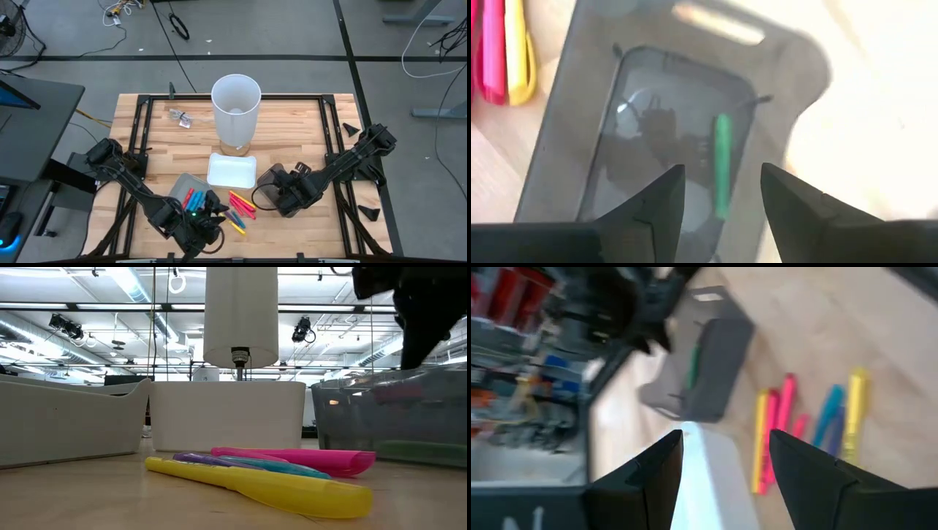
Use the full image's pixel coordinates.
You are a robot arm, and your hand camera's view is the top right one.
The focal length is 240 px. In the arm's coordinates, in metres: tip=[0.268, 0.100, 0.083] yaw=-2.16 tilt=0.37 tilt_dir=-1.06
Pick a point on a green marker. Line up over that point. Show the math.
Green marker: pixel (723, 164)
Where the gripper would land: (695, 150)
Gap right in the image ~ 0.025 m
Gap up in the image ~ -0.012 m
Image right, in the arm's axes = (cos(yaw), sin(yaw)) = (cos(-2.16), sin(-2.16)) = (-0.556, -0.831)
Image up, in the arm's axes = (-sin(yaw), cos(yaw)) = (0.831, -0.556)
Move = gap right * image right + gap up * image up = 0.025 * (-0.556, -0.831) + (-0.012) * (0.831, -0.556) = (-0.024, -0.014) m
New position = tip + move = (0.268, 0.100) + (-0.024, -0.014) = (0.244, 0.086) m
Distance to move = sqrt((-0.024)**2 + (-0.014)**2) = 0.028 m
Lined up before moving (within 0.02 m)? 0.028 >= 0.02, so no
